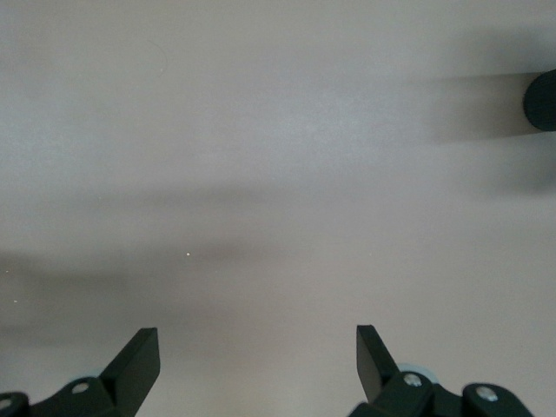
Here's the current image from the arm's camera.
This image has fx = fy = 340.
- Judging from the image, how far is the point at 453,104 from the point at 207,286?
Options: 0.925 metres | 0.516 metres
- 0.516 metres
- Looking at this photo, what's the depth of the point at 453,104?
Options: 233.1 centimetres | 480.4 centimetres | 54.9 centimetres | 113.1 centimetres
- 54.9 centimetres
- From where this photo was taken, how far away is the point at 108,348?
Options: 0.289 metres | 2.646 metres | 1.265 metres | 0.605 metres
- 0.605 metres
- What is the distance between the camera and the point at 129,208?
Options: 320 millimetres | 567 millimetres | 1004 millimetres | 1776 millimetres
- 567 millimetres
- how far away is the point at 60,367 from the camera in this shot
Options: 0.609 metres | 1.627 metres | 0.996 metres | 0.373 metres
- 0.609 metres
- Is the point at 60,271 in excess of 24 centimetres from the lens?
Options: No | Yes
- Yes
